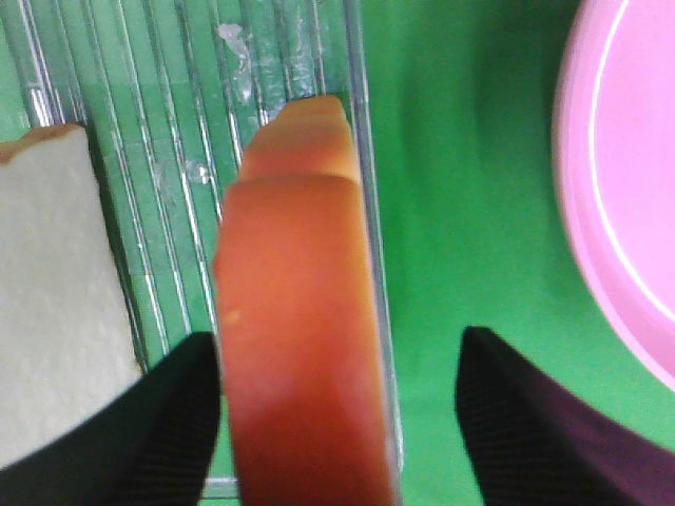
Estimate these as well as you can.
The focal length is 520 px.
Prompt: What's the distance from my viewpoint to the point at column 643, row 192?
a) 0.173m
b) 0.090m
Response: a) 0.173m

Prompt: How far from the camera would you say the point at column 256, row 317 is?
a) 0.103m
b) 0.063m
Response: b) 0.063m

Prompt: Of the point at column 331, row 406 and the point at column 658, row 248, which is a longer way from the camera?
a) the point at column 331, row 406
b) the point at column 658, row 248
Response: b) the point at column 658, row 248

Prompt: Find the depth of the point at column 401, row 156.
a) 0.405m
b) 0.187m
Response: b) 0.187m

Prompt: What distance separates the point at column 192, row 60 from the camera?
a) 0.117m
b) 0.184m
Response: b) 0.184m

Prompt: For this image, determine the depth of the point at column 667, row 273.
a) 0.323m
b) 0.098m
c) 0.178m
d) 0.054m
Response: c) 0.178m

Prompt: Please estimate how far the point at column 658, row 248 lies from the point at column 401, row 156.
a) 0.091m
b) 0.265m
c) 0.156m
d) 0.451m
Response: a) 0.091m

